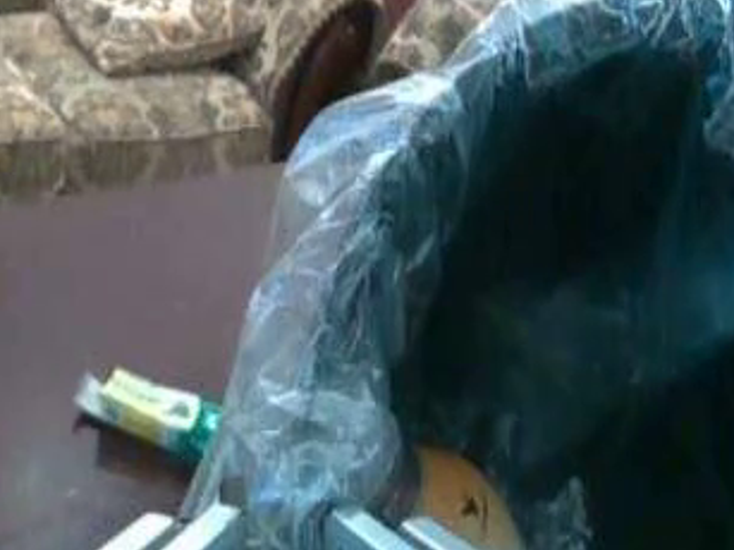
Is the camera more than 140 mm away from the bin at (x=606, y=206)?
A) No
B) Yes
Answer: B
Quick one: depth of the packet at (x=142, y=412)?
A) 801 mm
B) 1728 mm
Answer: A
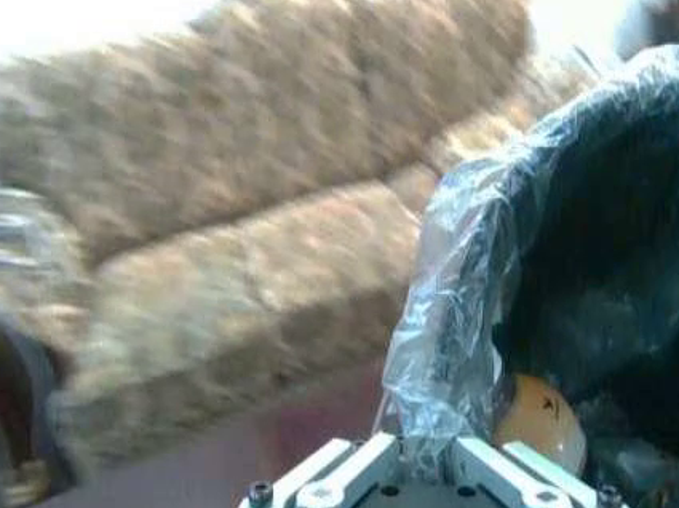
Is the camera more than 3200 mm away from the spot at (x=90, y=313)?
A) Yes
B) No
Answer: B
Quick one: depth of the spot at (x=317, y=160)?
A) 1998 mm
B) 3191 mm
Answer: A
